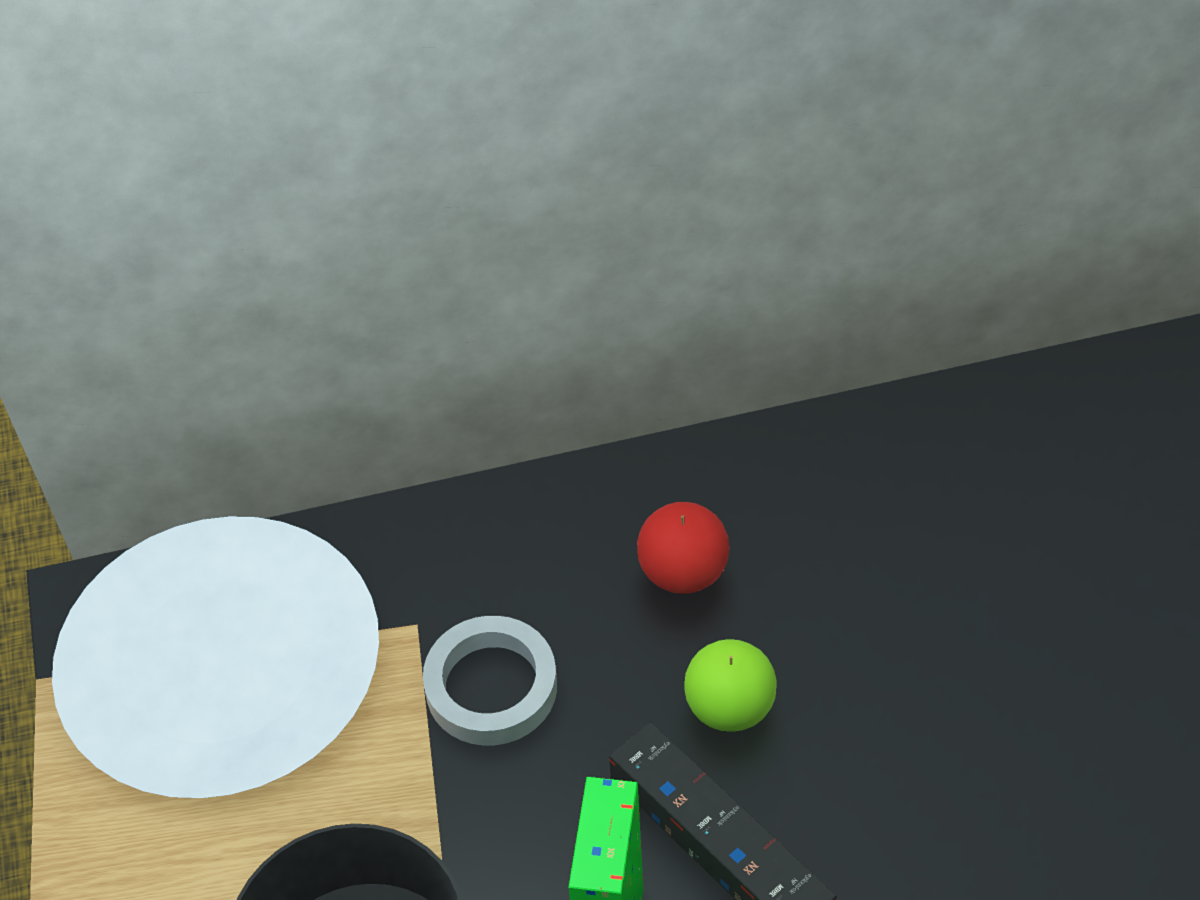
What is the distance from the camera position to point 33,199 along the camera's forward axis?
5.512 feet

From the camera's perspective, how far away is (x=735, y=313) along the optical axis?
201.7cm

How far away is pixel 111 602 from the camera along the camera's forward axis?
5.566 ft

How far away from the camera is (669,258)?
6.327 ft

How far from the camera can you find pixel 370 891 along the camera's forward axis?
154.0cm

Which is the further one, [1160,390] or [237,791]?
[1160,390]

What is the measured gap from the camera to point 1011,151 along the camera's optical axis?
1926mm

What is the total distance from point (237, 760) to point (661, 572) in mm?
371

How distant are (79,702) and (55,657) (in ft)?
0.157

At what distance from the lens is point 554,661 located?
5.357 ft

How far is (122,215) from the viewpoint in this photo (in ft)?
5.636

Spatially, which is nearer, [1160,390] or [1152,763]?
[1152,763]

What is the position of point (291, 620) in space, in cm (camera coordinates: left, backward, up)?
(25.7, -168.9, -14.2)

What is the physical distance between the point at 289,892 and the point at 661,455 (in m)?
0.512

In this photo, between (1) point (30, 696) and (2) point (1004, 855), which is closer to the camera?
(2) point (1004, 855)

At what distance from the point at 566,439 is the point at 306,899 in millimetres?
705

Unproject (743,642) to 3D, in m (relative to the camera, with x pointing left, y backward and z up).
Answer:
(-0.113, -1.599, -0.152)
